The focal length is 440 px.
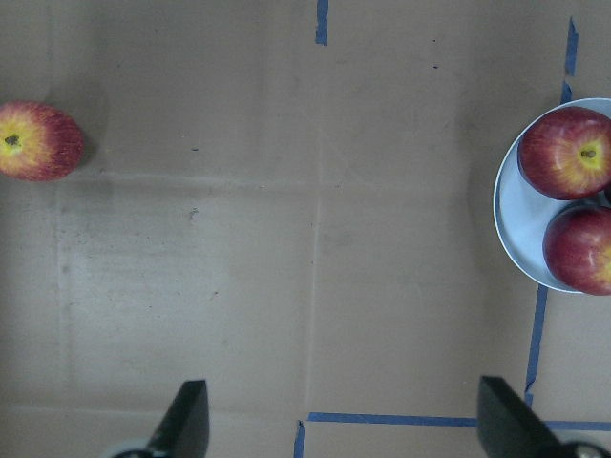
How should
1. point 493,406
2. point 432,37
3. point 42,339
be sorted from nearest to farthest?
point 493,406
point 432,37
point 42,339

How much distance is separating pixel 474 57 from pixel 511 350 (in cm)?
29.2

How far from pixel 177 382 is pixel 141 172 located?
21.6cm

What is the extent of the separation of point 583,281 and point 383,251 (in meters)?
0.17

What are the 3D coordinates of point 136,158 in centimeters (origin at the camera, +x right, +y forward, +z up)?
(-16.4, 42.4, 6.9)

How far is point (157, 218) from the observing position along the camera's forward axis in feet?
1.42

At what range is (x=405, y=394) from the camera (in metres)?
0.46

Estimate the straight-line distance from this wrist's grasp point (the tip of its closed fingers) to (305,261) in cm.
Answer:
28.0

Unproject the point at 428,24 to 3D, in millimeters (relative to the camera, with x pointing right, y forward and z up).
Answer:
(112, 409, 191)

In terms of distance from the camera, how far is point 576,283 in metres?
0.39

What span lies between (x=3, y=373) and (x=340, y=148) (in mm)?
410

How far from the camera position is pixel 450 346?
452 mm

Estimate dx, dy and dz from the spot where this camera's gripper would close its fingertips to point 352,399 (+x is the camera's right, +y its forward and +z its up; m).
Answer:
(0.035, 0.299, -0.117)

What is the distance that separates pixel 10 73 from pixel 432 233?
43.0cm

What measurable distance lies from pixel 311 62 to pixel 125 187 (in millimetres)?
214

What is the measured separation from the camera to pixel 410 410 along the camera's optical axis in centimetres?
46.1

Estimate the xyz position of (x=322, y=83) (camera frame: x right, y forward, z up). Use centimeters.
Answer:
(1.4, 41.6, 13.8)

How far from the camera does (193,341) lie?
0.45 meters

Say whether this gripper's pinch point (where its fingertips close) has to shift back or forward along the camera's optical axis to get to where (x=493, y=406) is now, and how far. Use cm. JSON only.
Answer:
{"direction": "back", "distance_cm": 2.7}

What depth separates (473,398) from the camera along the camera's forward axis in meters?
0.46

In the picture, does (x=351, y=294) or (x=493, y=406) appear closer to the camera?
(x=493, y=406)

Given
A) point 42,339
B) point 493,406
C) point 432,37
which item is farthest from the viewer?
point 42,339

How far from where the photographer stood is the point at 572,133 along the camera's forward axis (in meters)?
0.36

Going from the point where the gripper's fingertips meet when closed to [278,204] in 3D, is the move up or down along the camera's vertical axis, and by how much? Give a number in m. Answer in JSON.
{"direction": "up", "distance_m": 0.083}

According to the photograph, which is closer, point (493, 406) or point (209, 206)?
point (493, 406)

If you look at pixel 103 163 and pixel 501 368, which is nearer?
pixel 103 163

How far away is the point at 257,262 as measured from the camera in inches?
17.28
